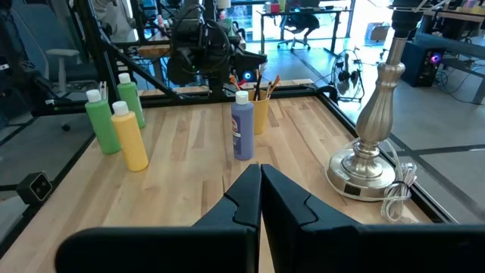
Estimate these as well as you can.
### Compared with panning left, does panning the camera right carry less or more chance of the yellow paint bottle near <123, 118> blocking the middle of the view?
Less.

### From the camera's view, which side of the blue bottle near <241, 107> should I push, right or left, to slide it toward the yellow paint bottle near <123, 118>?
Right.

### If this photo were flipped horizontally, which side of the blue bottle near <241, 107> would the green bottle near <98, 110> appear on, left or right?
Right.

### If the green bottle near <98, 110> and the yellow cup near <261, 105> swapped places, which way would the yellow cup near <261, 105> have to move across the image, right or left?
Left.

